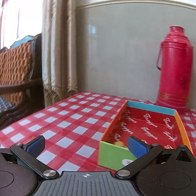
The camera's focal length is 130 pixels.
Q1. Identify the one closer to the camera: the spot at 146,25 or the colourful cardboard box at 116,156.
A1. The colourful cardboard box at 116,156

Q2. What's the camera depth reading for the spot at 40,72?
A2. 74.0 cm

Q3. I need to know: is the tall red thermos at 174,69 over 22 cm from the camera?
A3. Yes

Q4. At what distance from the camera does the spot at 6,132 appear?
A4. 26.8 cm

